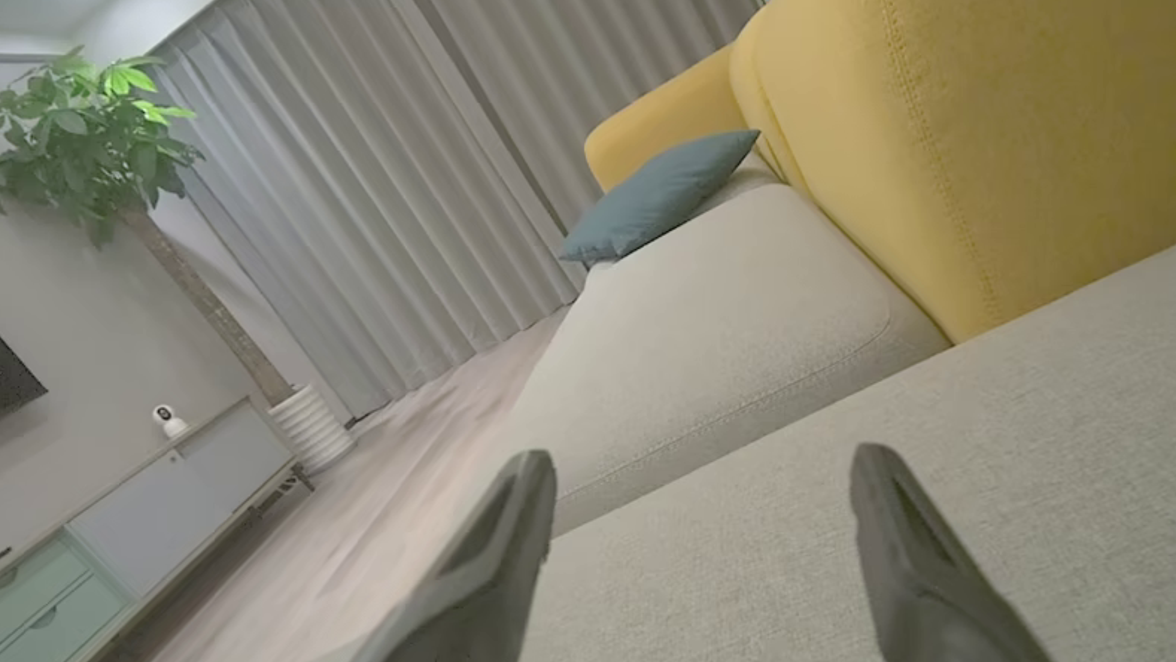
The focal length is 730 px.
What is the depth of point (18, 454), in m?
2.469
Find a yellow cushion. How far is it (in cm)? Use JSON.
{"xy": [1032, 82], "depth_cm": 51.3}
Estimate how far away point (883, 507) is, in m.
0.096
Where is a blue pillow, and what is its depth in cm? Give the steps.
Pixel: (662, 194)
Edge pixels: (573, 260), (748, 131)
Size in pixels = sqrt((748 - 573)**2 + (260 - 131)**2) = 217 px
Real size ~ 54.3 cm
Depth = focal length * real size / size in pixels = 730 * 54.3 / 217 = 182.7 cm
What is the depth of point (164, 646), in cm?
232.8
